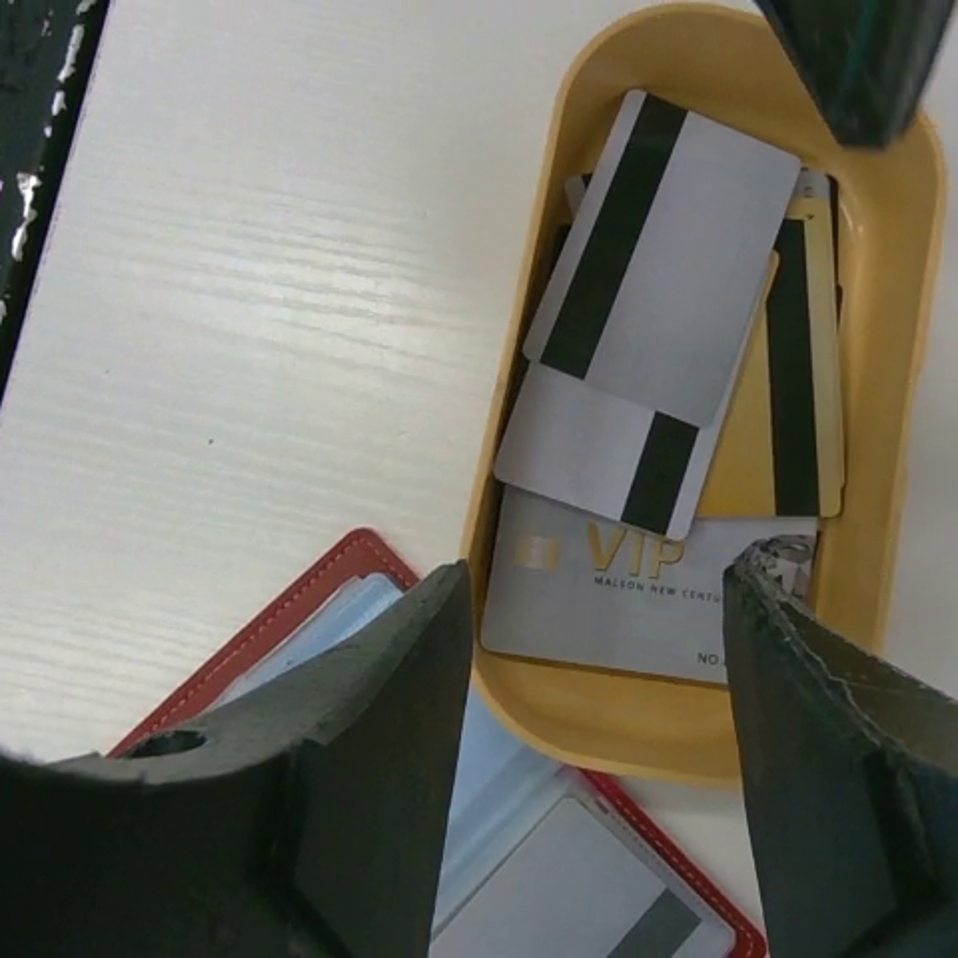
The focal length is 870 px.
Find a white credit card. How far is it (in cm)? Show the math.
Location: (653, 290)
Opposite edges: (616, 393), (721, 126)
Size in the image = sqrt((721 - 616)^2 + (393 - 126)^2) = 287 px
True size: about 8.3 cm
Distance = focal length * true size / size in the image = 870 * 8.3 / 287 = 25.2 cm
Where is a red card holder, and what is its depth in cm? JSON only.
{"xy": [358, 557], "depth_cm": 23.0}
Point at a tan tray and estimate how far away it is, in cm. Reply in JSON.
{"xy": [623, 723], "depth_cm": 22.7}
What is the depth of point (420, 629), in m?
0.108
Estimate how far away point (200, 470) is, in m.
0.231
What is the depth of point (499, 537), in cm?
22.6
